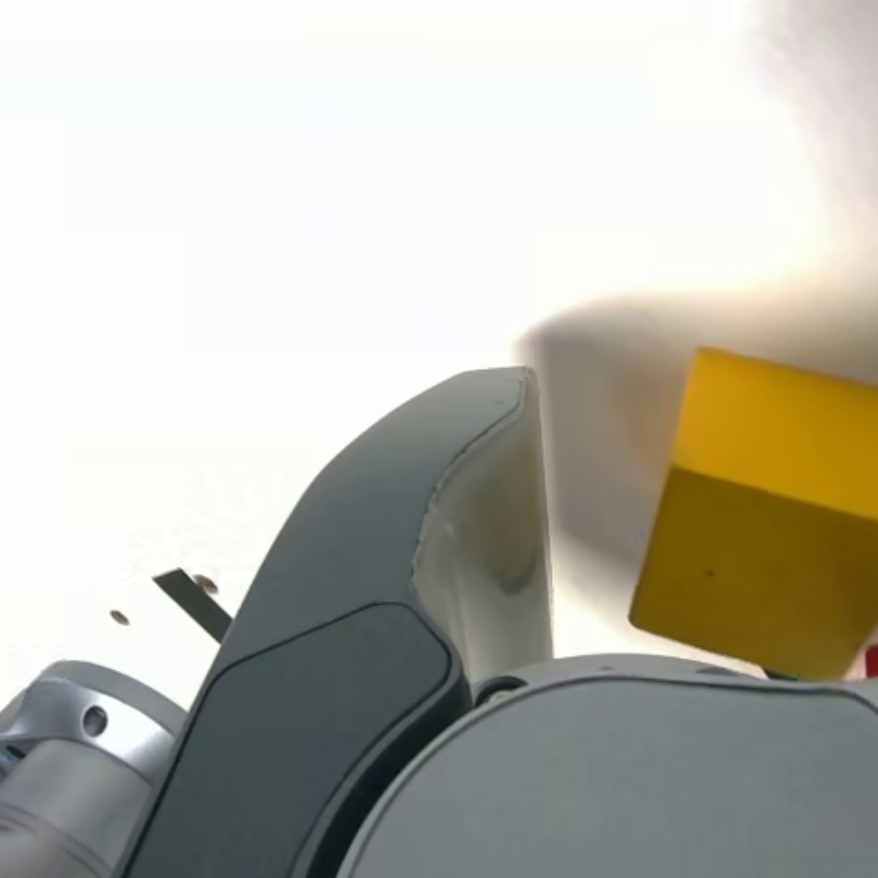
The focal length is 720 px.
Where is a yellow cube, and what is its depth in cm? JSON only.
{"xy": [783, 513], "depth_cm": 11.1}
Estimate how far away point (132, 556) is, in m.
0.254
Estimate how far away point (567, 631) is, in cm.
20.5
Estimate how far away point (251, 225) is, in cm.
15.8
